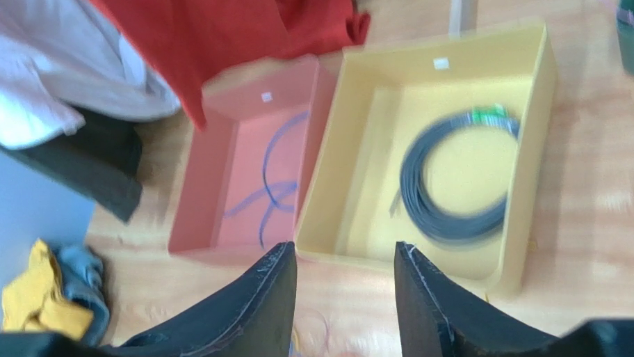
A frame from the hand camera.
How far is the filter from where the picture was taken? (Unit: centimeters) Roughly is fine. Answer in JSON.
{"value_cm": null}

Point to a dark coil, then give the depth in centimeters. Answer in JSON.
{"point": [414, 191], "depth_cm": 39}

